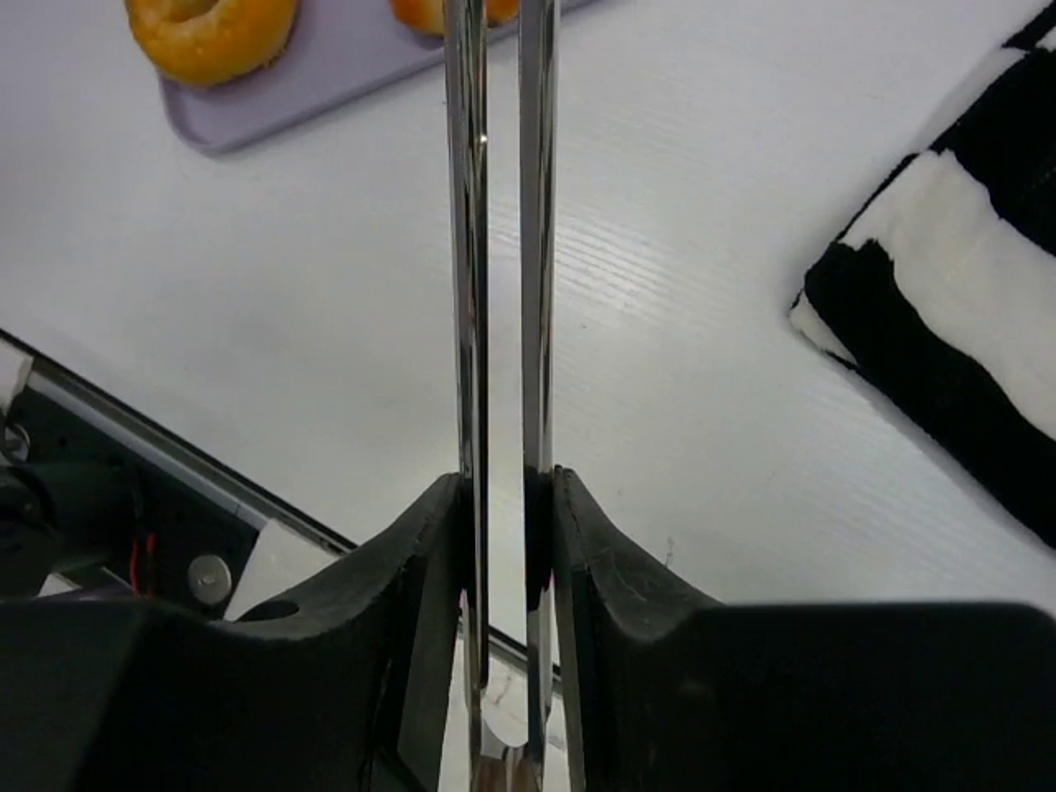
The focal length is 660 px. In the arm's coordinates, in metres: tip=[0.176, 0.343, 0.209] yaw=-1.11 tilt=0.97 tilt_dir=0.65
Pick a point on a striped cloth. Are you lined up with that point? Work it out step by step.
Striped cloth: pixel (933, 296)
Going straight down, the gripper lands at: (618, 464)
Gap right in the image ≈ 0.137 m
Gap up in the image ≈ 0.071 m
Image right, in the arm's axes = (cos(yaw), sin(yaw)) = (cos(-1.11), sin(-1.11)) = (0.445, -0.896)
Image up, in the arm's axes = (-sin(yaw), cos(yaw)) = (0.896, 0.445)
Move = gap right × image right + gap up × image up = 0.137 × (0.445, -0.896) + 0.071 × (0.896, 0.445) = (0.125, -0.091) m
Target = tip + move = (0.176, 0.343) + (0.125, -0.091) = (0.301, 0.252) m
Distance to move = √(0.125² + (-0.091)²) = 0.155 m
Lined up (within 0.02 m)? 0.155 ≥ 0.02, so no
